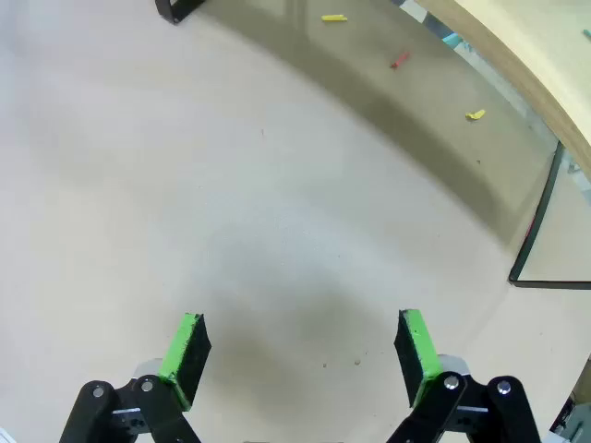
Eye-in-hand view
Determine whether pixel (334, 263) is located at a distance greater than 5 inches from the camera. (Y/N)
Y
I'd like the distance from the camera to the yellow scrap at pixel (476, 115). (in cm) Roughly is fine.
Somewhere near 28 centimetres.
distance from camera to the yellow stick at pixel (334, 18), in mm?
Approximately 270 millimetres.
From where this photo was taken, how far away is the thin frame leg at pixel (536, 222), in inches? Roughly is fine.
Its depth is about 11 inches.
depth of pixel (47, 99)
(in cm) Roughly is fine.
Somewhere near 23 centimetres.
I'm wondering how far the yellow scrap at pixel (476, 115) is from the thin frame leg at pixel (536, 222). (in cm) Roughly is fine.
Estimated: 12 centimetres.
